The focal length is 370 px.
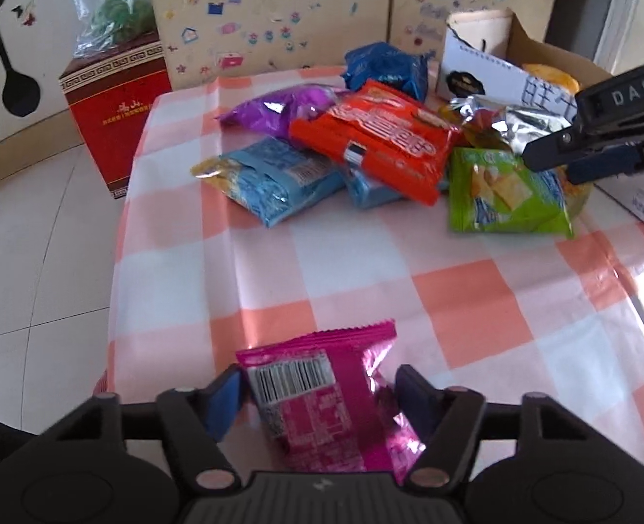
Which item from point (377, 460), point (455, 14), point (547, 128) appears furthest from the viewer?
point (455, 14)

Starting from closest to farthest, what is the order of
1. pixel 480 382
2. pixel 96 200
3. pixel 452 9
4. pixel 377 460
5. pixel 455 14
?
1. pixel 377 460
2. pixel 480 382
3. pixel 455 14
4. pixel 452 9
5. pixel 96 200

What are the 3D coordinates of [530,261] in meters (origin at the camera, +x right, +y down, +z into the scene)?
(0.128, -0.002, 0.197)

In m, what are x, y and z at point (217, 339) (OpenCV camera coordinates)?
(-0.051, 0.037, 0.170)

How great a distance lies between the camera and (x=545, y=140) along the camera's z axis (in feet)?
0.491

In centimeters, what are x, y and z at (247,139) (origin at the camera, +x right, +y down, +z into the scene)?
(-5.8, -9.5, 26.8)

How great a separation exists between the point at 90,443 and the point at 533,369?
7.32 inches

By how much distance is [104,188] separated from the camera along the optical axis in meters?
0.695

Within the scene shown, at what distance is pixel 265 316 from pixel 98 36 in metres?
0.611

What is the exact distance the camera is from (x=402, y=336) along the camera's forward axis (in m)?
0.170

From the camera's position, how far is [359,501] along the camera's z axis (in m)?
0.052

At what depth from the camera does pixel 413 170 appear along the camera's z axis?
195 mm

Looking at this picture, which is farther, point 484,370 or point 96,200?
point 96,200

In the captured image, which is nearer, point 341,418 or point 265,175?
point 341,418

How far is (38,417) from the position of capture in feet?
1.284

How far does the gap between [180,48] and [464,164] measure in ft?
1.106

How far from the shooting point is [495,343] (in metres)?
0.166

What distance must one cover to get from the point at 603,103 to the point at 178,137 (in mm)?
300

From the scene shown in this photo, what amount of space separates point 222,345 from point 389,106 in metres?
0.183

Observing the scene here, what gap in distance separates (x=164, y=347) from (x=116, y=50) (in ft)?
1.847

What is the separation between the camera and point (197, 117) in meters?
0.309

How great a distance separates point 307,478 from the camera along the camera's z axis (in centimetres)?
5.8

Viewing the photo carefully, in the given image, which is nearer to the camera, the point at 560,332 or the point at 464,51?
the point at 560,332
